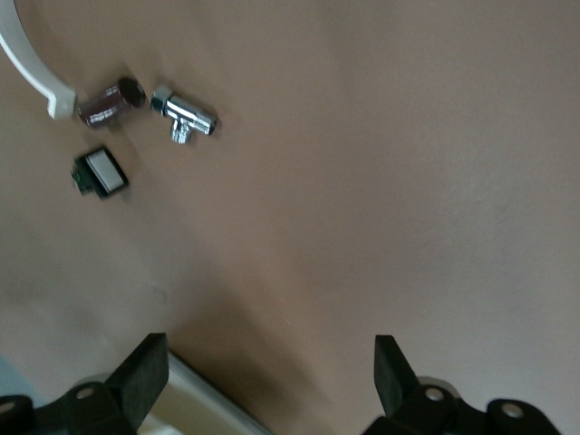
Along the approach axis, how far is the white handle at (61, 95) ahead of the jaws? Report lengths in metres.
0.194 m.
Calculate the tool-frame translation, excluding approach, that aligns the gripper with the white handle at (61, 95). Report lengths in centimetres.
Left 21.9 cm, then up 17.0 cm.
